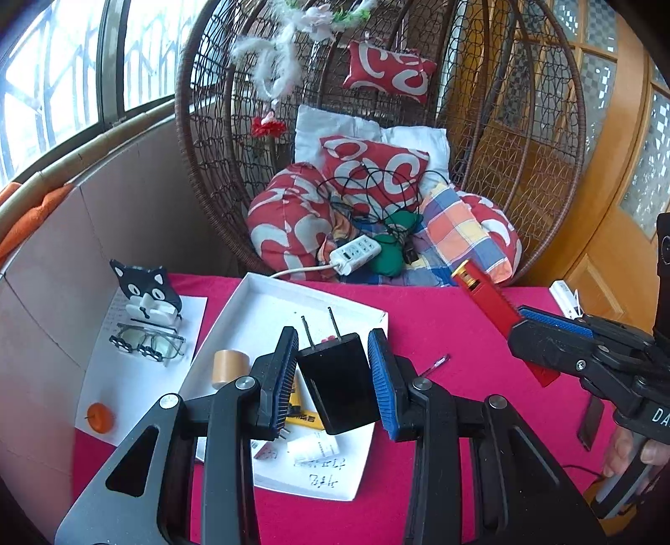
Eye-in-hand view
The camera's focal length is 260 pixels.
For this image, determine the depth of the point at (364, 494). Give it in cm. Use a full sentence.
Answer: The z-distance from the camera to the point at (364, 494) is 24.7 centimeters.
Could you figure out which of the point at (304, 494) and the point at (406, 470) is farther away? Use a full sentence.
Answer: Of the point at (304, 494) and the point at (406, 470), the more distant from the viewpoint is the point at (406, 470).
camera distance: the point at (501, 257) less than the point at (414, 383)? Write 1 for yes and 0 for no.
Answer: 0
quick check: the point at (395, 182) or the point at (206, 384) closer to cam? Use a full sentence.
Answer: Weighing the point at (395, 182) against the point at (206, 384) for camera distance, the nearer is the point at (206, 384).
